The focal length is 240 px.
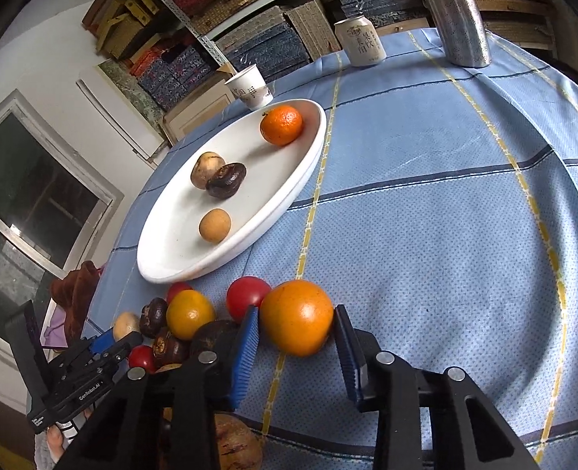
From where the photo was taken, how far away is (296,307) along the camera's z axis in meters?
0.107

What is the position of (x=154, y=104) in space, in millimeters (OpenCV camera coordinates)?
(-951, -937, 1356)

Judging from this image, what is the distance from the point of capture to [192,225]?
0.868ft

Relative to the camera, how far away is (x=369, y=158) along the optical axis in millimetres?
184

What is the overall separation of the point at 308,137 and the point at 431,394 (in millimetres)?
221

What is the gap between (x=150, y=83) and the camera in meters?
1.228

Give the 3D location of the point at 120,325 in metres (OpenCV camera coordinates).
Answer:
(-0.177, 0.090, 0.197)

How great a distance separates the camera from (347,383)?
2.96 inches

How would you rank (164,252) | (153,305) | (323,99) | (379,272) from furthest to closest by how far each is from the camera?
(323,99), (164,252), (153,305), (379,272)

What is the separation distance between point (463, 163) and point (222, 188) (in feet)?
0.709

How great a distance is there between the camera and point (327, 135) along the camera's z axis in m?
0.239

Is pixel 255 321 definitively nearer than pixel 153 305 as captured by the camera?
Yes

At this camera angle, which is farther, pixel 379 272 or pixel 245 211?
pixel 245 211

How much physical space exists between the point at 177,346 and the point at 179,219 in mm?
182

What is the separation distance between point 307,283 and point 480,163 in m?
0.145

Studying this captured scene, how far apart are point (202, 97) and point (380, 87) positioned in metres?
1.262

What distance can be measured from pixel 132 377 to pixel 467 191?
0.193m

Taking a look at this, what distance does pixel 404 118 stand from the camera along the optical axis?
0.632ft

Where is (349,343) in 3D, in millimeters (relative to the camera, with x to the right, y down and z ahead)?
(23, 41, 85)

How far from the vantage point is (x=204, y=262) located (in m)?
0.154

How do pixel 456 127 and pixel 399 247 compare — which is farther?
pixel 456 127

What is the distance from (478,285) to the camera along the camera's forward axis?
92mm

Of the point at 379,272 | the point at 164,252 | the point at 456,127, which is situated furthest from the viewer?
the point at 164,252
